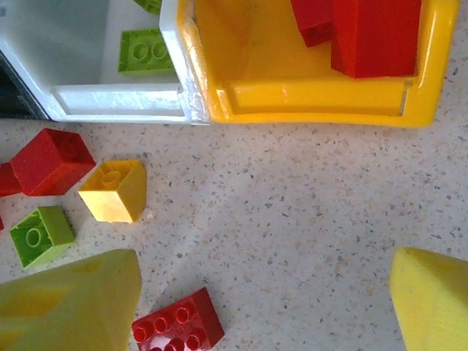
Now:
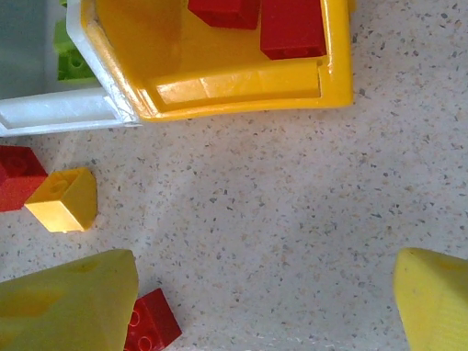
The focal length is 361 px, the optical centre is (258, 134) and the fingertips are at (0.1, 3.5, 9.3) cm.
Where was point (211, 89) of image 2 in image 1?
[290, 97]
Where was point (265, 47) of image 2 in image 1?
[355, 61]
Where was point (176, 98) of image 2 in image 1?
[252, 102]
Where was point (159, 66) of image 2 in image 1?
[232, 68]
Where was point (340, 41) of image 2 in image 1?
[438, 65]
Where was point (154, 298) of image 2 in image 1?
[200, 297]
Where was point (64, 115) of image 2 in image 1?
[129, 107]
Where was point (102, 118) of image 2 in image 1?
[168, 114]
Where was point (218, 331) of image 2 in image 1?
[263, 336]
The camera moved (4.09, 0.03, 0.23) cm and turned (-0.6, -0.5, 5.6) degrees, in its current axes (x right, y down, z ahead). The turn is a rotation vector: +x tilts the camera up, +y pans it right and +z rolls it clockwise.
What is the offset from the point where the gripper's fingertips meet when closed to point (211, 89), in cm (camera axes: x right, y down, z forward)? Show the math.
Match in image 1: (290, 97)
Lens distortion: small
Without the rotation = (290, 97) rotated by (0.6, 0.5, -5.6) degrees = (289, 90)
Parallax in x = 289 - 211 = 78 px
Pixels from centre = 289 - 258 = 31 px
Depth = (focal length * move right - pixels from centre * move ahead) / parallax = (361 * 4.09 - 31 * 0.23) / 78 = (1476.49 - 7.13) / 78 = 1469.36 / 78 = 18.8 cm
Right of the camera = (x - centre x) * depth / focal length = (211 - 258) * 18.8 / 361 = -2.4 cm
Down from the camera = (y - centre y) * depth / focal length = (89 - 134) * 18.8 / 361 = -2.3 cm
From the fingertips = (right, down, depth) - fingertips = (-2.4, -2.3, 18.8) - (0.1, 3.5, 9.3) = (-2.5, -5.8, 9.5) cm
Between the fingers? no
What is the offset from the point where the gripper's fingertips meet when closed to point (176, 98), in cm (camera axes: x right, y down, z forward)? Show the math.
Match in image 1: (252, 102)
Lens distortion: small
Without the rotation = (252, 102) rotated by (0.6, 0.5, -5.6) degrees = (252, 99)
Parallax in x = 252 - 176 = 76 px
Pixels from centre = 252 - 258 = -6 px
Depth = (focal length * move right - pixels from centre * move ahead) / parallax = (361 * 4.09 - (-6) * 0.23) / 76 = (1476.49 - (-1.38)) / 76 = 1477.87 / 76 = 19.4 cm
Right of the camera = (x - centre x) * depth / focal length = (176 - 258) * 19.4 / 361 = -4.4 cm
Down from the camera = (y - centre y) * depth / focal length = (98 - 134) * 19.4 / 361 = -1.9 cm
From the fingertips = (right, down, depth) - fingertips = (-4.4, -1.9, 19.4) - (0.1, 3.5, 9.3) = (-4.5, -5.4, 10.1) cm
Between the fingers? no
